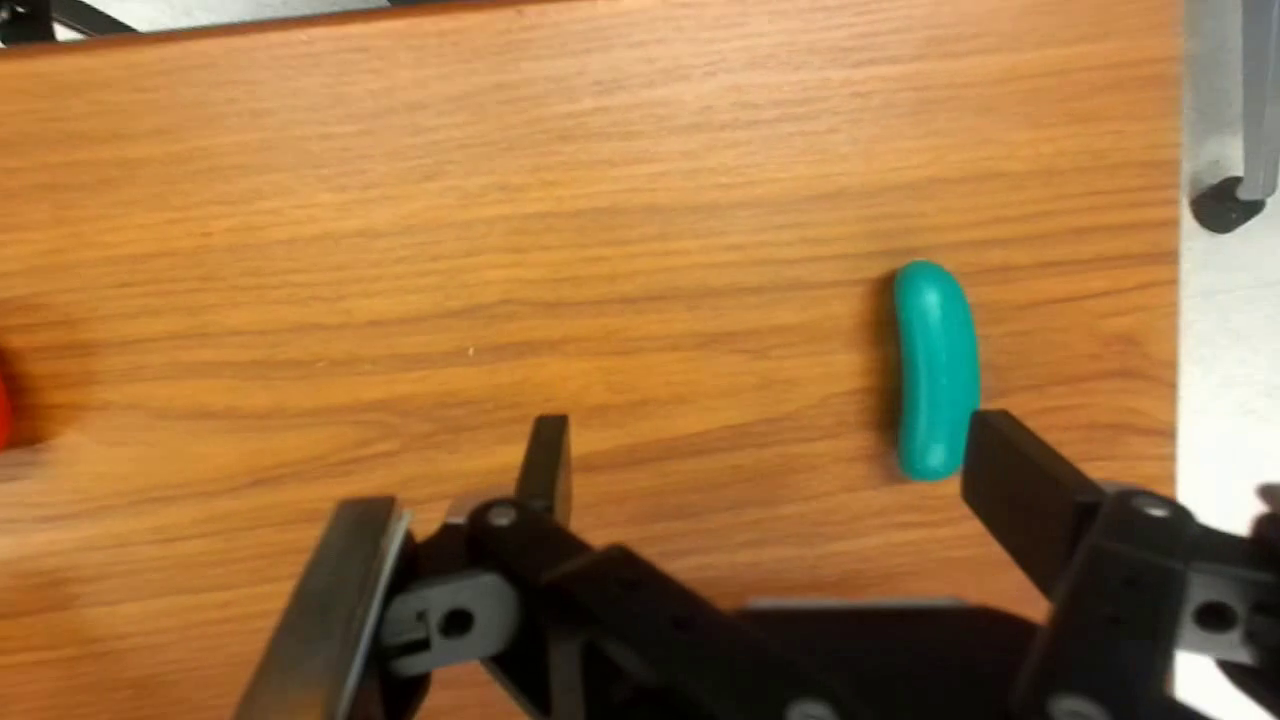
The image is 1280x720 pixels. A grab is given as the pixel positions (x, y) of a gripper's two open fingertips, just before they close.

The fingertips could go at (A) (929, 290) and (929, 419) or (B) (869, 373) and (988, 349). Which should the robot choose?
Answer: B

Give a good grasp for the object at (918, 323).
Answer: [[862, 373], [998, 363]]

